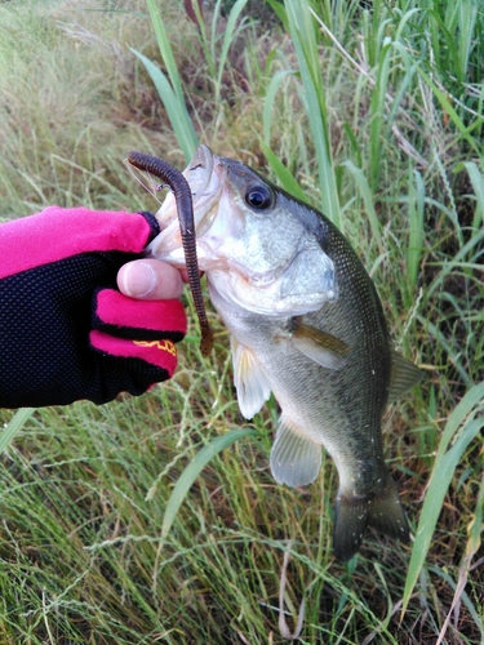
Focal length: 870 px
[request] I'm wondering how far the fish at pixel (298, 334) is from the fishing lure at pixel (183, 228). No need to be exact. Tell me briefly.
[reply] It's about 11 cm.
